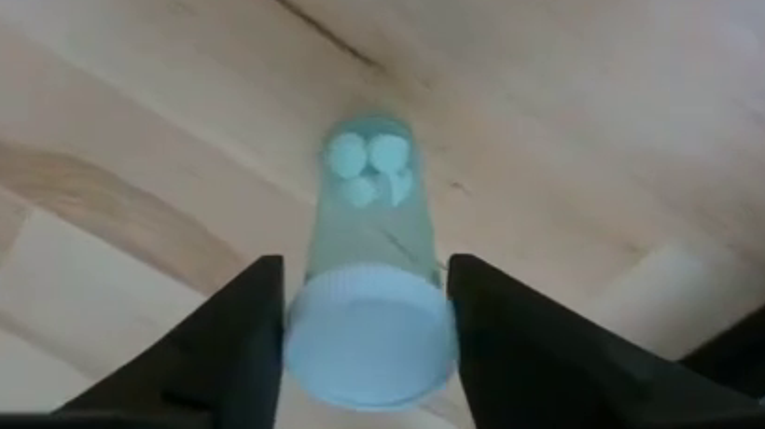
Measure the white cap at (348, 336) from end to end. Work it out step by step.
Real size ≈ 2.6 cm
Endpoints: (288, 336), (456, 336)
Apparent size = 456 - 288 = 168 px
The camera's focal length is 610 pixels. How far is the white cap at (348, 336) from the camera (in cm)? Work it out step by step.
Depth = focal length · real size / apparent size = 610 · 2.6 / 168 = 9.4 cm
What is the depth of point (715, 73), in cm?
12.8
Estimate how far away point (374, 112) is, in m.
0.141
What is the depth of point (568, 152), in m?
0.141
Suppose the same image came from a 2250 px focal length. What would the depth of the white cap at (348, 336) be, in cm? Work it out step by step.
Depth = focal length · real size / apparent size = 2250 · 2.6 / 168 = 34.8 cm
